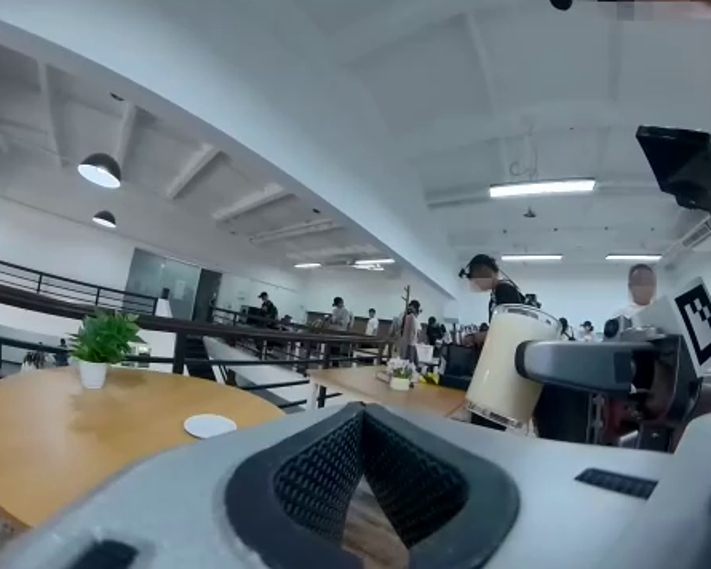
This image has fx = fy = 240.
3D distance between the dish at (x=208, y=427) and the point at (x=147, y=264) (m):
6.9
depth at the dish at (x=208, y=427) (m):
0.6
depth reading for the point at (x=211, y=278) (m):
6.6
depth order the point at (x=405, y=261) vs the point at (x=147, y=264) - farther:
point at (x=147, y=264)
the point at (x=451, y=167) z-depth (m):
3.3
